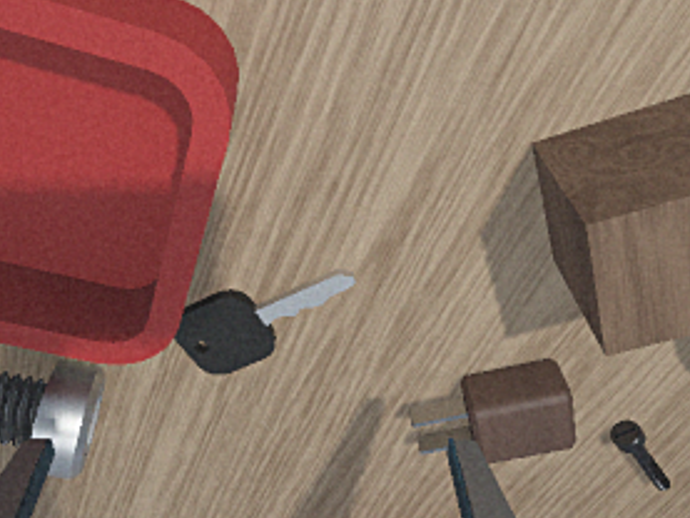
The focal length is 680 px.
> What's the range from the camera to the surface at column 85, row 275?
approx. 6.8 in
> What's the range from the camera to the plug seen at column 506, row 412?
approx. 7.6 in
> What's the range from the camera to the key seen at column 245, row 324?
approx. 7.3 in
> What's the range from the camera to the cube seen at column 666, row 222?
approx. 5.3 in
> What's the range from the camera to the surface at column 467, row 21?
approx. 5.7 in
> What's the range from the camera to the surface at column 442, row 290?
approx. 7.3 in
